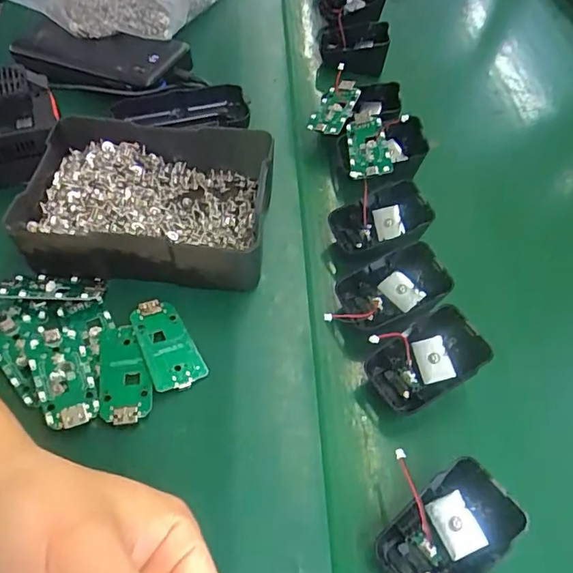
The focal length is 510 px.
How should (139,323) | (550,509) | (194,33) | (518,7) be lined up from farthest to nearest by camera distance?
1. (550,509)
2. (518,7)
3. (194,33)
4. (139,323)

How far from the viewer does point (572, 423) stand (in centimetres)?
102.1

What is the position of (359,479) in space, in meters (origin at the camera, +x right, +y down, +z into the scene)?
(0.042, 0.111, 0.290)

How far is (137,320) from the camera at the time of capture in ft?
1.05

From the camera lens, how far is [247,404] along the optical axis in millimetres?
299

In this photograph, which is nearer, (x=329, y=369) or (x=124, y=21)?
(x=329, y=369)

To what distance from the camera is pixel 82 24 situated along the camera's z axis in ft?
1.48

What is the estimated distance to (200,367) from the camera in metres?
0.31

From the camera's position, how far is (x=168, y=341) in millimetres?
315

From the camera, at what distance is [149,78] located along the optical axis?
425mm

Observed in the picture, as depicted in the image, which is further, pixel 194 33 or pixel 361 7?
pixel 194 33

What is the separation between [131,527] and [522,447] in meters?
1.07

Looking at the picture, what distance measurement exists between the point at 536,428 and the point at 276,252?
0.91 meters

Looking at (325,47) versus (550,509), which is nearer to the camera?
(325,47)

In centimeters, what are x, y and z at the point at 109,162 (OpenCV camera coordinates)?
(-12.8, -9.0, 36.6)

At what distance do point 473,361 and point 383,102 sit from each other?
26.0cm

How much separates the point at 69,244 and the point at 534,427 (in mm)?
1034

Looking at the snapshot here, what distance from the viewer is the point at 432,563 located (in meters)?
0.26

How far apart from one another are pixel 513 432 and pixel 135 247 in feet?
3.31

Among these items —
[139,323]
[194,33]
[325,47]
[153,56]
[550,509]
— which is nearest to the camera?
[139,323]

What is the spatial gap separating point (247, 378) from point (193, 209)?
0.14m

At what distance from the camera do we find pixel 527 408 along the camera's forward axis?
105.5 cm

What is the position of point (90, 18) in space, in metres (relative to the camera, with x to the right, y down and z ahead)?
(-0.175, -0.239, 0.450)
